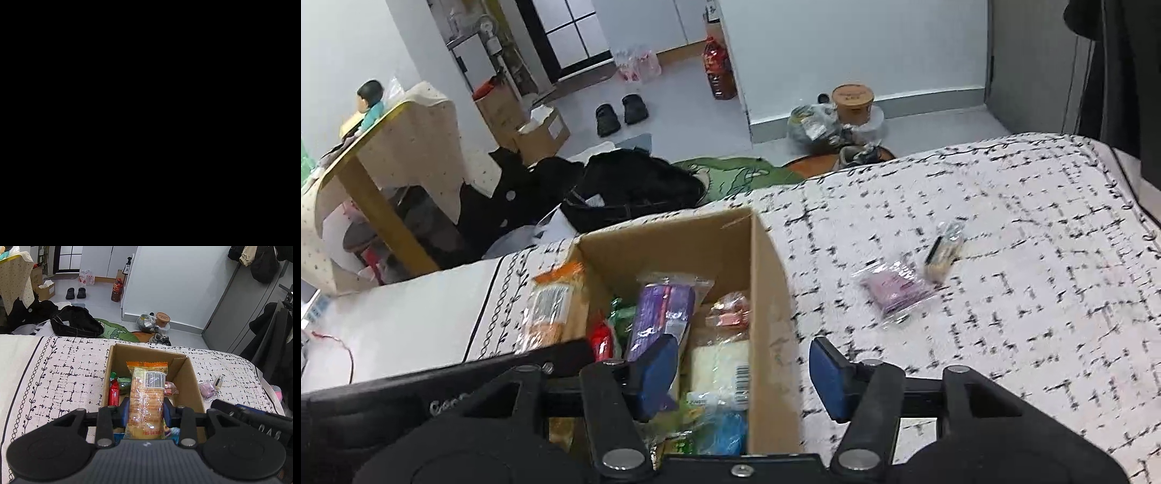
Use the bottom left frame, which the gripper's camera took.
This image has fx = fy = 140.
What's the distance to the red pack seen at <114, 394> from the camera position? Answer in inches.

Looking through the camera, the red pack seen at <114, 394> is about 9.7 inches away.

Depth of the spot at pixel <202, 276> from the viewer? Answer in inches.

In this image, the depth of the spot at pixel <202, 276> is roughly 43.0 inches.

Need the farther of the spot at pixel <136, 475> and the spot at pixel <57, 359> from the camera.

From the camera's viewpoint, the farther of the spot at pixel <136, 475> and the spot at pixel <57, 359> is the spot at pixel <57, 359>.

how far between the spot at pixel <52, 309> and the cardboard box seen at <188, 376>
Answer in inches.

Taking depth into account, the spot at pixel <52, 309> and the cardboard box seen at <188, 376> are 51.5 inches apart.

what depth is the cardboard box seen at <188, 376> at
Answer in inches.

From the viewpoint of this photo, the cardboard box seen at <188, 376> is 10.8 inches away.

how much further is the spot at pixel <67, 262> than the spot at pixel <64, 372> from the cam
Answer in inches.

Seen from the camera, the spot at pixel <67, 262> lies further off than the spot at pixel <64, 372> by about 65.0 inches.

Let me know the depth of the spot at pixel <48, 280>. Answer in inches.

Measured from the camera, the spot at pixel <48, 280> is 49.7 inches away.

